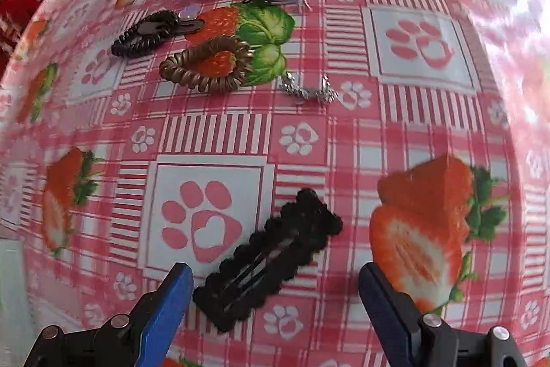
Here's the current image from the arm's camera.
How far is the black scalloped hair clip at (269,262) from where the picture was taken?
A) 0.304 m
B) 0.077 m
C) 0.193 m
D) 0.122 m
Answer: D) 0.122 m
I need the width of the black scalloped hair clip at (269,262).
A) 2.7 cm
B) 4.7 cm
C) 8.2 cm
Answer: A) 2.7 cm
